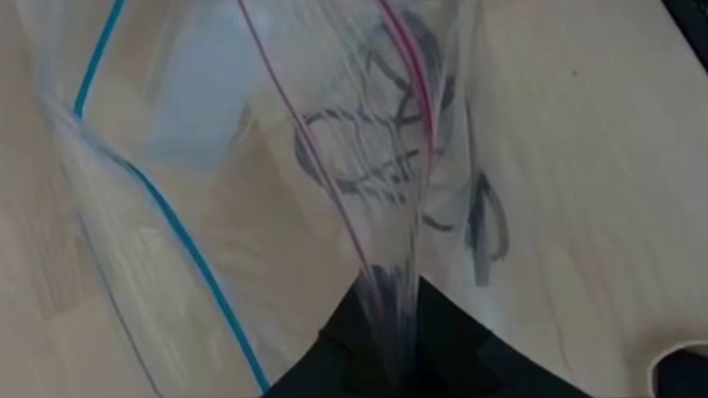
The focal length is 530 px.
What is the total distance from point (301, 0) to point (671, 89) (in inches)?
5.72

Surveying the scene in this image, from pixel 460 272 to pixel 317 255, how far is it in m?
0.06

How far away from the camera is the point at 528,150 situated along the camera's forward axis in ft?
0.67

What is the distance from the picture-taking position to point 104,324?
0.761 ft

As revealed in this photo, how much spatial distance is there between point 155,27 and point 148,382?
0.15 metres

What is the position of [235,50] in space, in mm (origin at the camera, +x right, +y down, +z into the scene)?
(-49, -62, 220)

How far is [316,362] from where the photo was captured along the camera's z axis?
0.07 m

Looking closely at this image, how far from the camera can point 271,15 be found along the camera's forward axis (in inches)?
8.48

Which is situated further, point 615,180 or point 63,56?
point 63,56

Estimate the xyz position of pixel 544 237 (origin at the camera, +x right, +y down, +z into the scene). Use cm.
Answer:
(7.2, 1.5, 20.1)

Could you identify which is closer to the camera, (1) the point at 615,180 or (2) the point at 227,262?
(1) the point at 615,180

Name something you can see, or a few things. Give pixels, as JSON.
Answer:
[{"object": "clear zip bag", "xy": [230, 111]}]

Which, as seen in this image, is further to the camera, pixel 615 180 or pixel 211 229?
pixel 211 229

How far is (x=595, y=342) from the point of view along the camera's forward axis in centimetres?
19.5

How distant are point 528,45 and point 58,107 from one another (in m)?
0.21

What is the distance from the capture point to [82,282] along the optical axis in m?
0.24

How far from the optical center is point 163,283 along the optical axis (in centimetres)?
22.8

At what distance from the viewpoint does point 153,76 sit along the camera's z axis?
22.9cm
